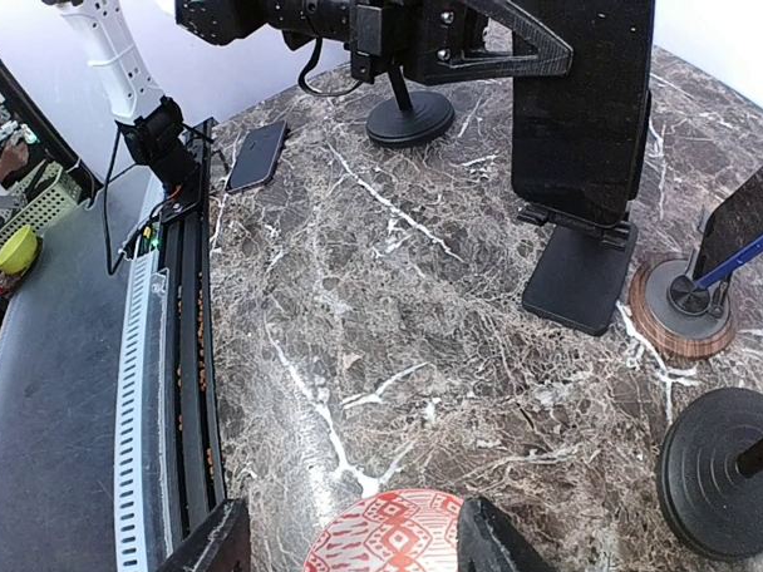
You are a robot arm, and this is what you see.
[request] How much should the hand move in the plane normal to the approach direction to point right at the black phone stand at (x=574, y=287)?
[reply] 166 millimeters right, 30 millimeters down
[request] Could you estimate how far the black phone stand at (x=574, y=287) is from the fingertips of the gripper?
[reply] 269 millimeters
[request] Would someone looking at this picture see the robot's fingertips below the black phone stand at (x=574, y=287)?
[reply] yes
